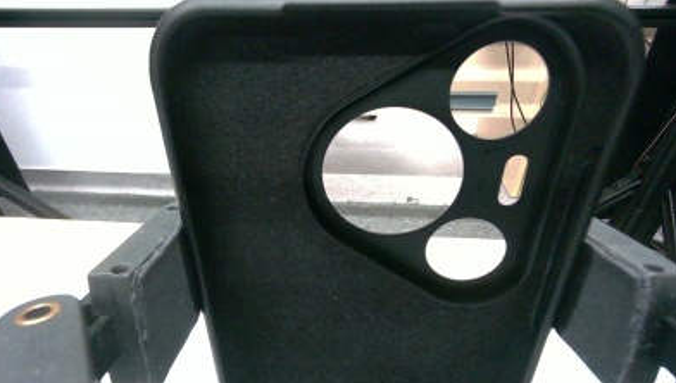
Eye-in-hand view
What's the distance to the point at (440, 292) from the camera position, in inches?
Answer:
It's about 3.1 inches away.
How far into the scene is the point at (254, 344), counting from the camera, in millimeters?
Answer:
Depth: 85 millimeters.
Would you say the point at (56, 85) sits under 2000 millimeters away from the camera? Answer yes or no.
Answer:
Yes
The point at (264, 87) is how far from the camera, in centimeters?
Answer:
6.1 centimeters from the camera.
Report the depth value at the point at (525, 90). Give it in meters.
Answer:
Depth: 1.218 meters.
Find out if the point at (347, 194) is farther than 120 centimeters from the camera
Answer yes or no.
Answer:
Yes
